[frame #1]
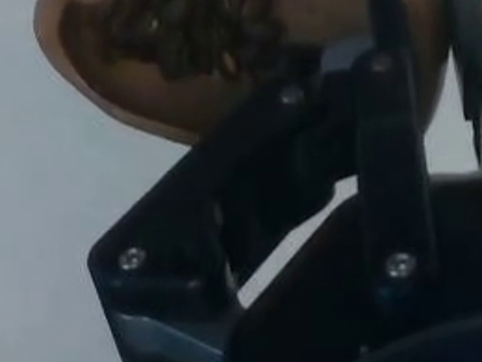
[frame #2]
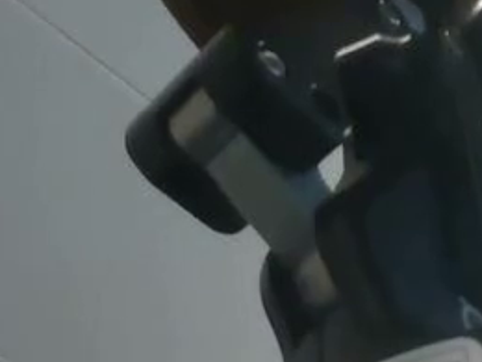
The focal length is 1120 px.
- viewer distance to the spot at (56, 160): 138 centimetres
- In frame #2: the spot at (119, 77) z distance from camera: 136 centimetres
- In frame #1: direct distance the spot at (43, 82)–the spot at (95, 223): 11 centimetres
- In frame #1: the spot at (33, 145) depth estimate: 64 centimetres
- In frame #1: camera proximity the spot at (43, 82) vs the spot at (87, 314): The spot at (43, 82)
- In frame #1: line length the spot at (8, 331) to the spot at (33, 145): 18 centimetres
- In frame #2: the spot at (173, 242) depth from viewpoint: 145 centimetres
